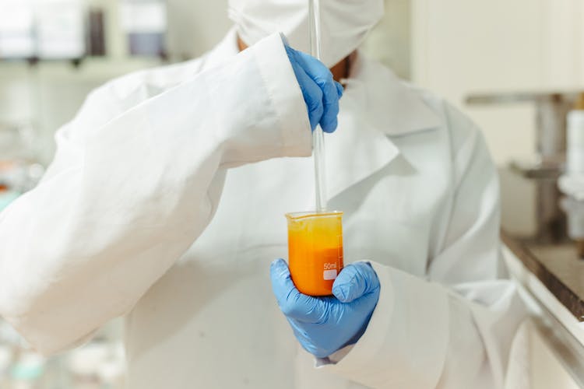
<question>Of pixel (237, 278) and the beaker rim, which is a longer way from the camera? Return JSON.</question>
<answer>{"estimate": "pixel (237, 278)"}</answer>
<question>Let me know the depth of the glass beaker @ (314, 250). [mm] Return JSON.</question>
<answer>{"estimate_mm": 876}</answer>
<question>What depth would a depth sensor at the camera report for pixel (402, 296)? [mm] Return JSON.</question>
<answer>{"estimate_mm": 977}</answer>
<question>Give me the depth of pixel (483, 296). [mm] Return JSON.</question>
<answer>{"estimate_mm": 1073}</answer>
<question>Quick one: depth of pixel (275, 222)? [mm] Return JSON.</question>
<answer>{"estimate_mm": 1065}</answer>
